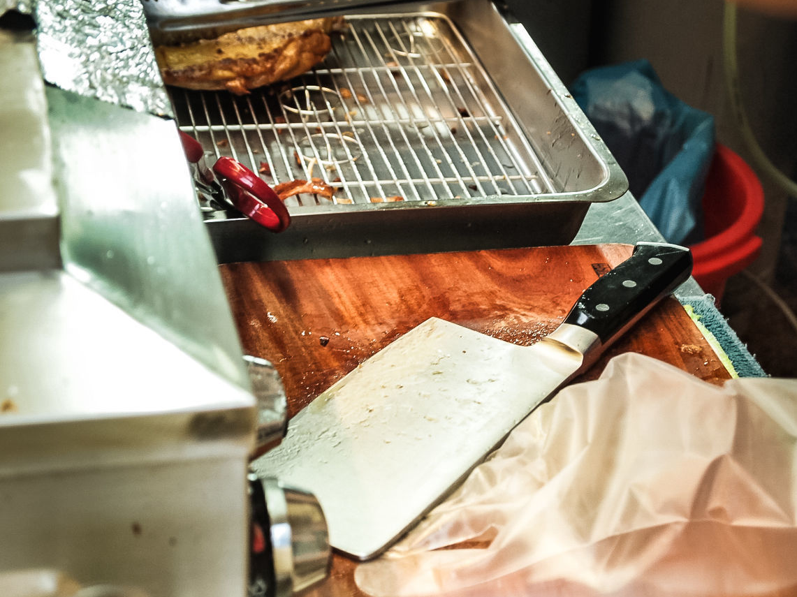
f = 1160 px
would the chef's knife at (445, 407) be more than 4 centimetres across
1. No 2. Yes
2.
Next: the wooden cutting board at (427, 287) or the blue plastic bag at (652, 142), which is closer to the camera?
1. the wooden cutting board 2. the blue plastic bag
1.
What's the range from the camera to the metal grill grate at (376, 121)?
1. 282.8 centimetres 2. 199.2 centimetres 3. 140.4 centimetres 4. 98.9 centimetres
4.
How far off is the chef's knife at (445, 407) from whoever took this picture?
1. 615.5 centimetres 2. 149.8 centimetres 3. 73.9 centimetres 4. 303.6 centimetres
3.
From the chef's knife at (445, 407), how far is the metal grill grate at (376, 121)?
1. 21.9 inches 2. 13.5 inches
2.
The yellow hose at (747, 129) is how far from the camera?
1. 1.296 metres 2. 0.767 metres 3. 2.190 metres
1.
